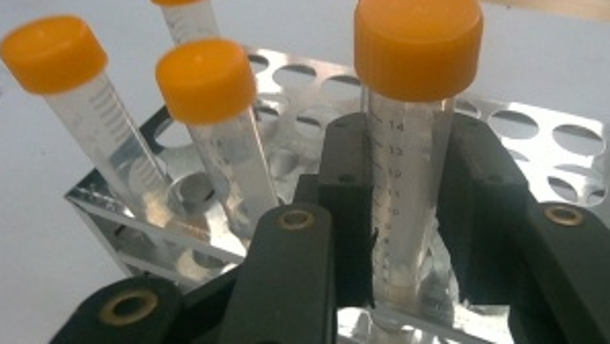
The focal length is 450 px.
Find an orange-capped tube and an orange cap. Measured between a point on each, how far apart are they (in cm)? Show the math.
Orange-capped tube: pixel (205, 78), depth ≈ 9.6 cm
Orange cap: pixel (54, 58), depth ≈ 10.7 cm
Gap in the image plane ≈ 4.2 cm
Depth gap = 10.7 - 9.6 = 1.1 cm
Distance = sqrt(gap in the image plane^2 + depth gap^2) = sqrt(4.2^2 + 1.1^2) = 4.3 cm
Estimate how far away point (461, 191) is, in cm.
8.1
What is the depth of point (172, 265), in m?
0.160
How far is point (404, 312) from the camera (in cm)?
10.1
